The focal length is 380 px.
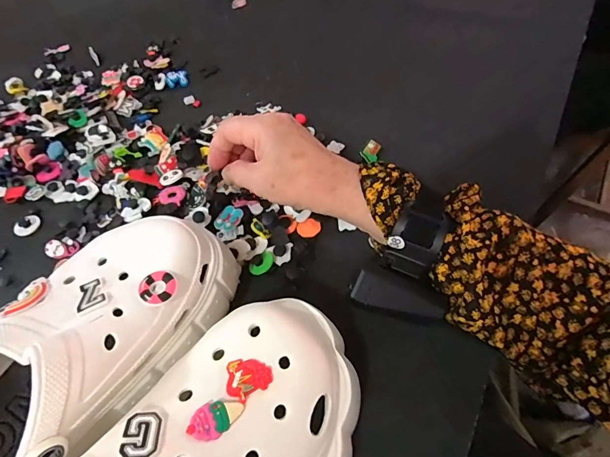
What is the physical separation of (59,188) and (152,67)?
0.214 meters

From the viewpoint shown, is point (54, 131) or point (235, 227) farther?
point (54, 131)

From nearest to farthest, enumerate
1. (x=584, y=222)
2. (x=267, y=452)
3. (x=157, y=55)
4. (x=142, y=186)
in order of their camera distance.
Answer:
(x=267, y=452)
(x=142, y=186)
(x=157, y=55)
(x=584, y=222)

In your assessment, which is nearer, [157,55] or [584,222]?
[157,55]

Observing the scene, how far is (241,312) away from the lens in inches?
9.78

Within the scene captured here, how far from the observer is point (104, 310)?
23.7 cm

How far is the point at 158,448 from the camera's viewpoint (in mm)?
191

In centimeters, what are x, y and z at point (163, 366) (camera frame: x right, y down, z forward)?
(-9.6, 9.4, 26.1)

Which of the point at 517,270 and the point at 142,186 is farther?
the point at 142,186

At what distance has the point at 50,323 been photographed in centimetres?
23.1

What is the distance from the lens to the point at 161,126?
46.7 centimetres

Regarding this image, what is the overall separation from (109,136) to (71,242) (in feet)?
0.469

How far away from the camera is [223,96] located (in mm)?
487

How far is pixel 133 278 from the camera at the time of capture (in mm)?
260

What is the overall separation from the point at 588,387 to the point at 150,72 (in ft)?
1.883

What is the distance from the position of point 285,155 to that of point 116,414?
20.3 centimetres

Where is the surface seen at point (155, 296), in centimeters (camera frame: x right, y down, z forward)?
(-9.6, 4.4, 24.8)

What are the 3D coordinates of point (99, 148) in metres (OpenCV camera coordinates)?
(-0.239, -0.093, 0.449)

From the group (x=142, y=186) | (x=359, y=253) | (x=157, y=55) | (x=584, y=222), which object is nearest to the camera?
(x=359, y=253)

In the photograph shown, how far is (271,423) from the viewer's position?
21.3cm

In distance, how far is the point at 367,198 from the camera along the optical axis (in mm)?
274

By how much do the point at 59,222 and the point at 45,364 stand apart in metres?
0.248

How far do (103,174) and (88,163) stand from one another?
0.023 metres
